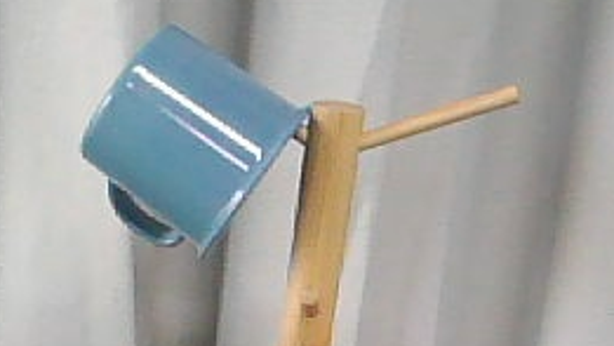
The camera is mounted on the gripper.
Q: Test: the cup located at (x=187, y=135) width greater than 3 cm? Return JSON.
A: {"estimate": true}
